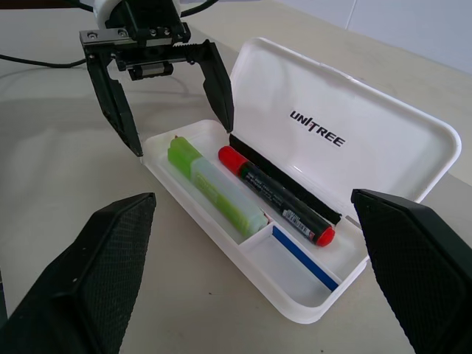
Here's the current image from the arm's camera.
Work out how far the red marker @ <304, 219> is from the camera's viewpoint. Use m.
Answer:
About 0.215 metres
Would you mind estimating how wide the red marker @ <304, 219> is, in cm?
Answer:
About 1.8 centimetres
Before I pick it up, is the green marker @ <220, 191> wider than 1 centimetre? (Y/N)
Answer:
Y
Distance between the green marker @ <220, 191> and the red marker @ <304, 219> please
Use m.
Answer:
About 0.068 metres
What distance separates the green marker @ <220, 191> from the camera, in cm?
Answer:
About 23.2 centimetres
